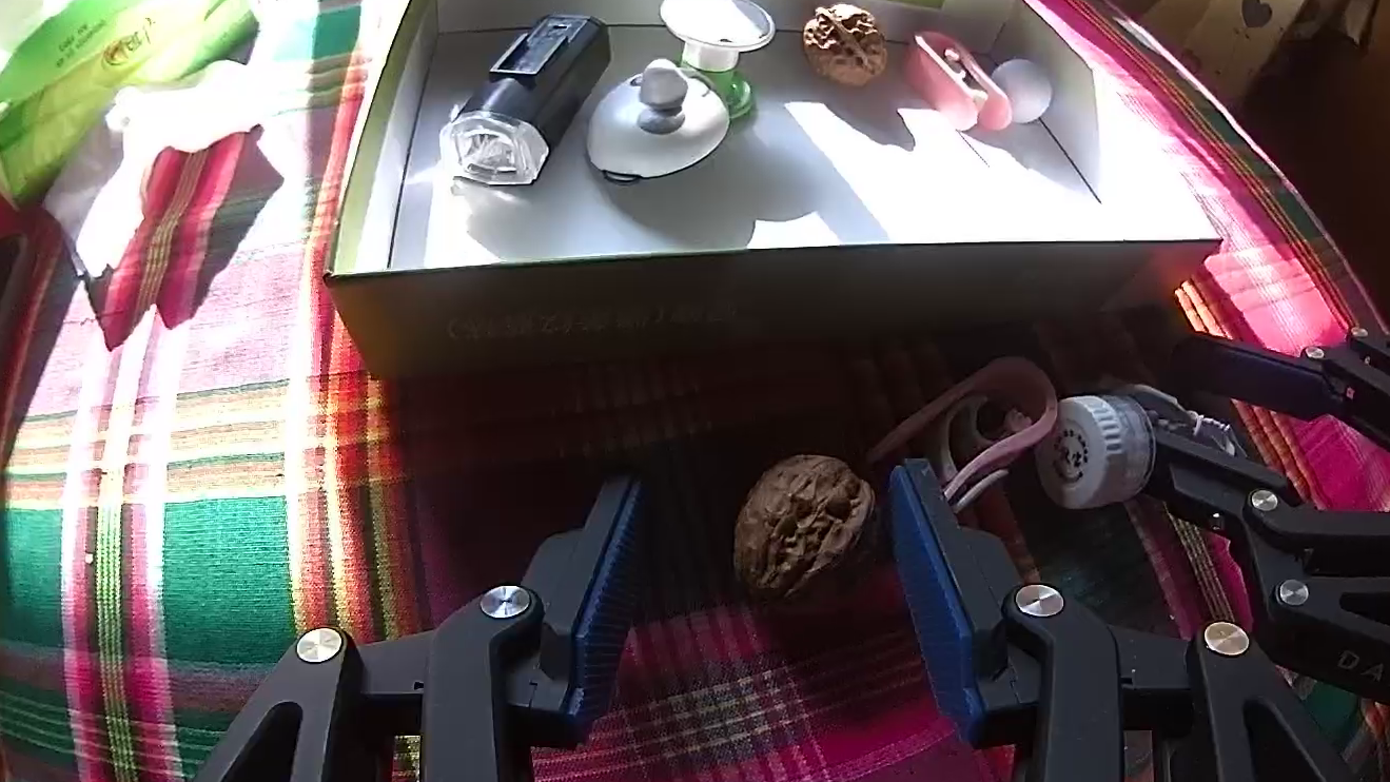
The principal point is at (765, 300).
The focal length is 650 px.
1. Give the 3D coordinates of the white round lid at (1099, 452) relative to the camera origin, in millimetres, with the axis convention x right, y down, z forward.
(73, 31, 127)
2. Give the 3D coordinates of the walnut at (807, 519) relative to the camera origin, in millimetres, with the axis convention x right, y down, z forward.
(7, 36, 108)
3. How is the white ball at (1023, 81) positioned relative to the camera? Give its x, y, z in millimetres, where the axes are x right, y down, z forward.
(98, -88, 224)
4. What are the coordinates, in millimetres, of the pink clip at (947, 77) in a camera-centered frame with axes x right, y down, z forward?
(65, -85, 219)
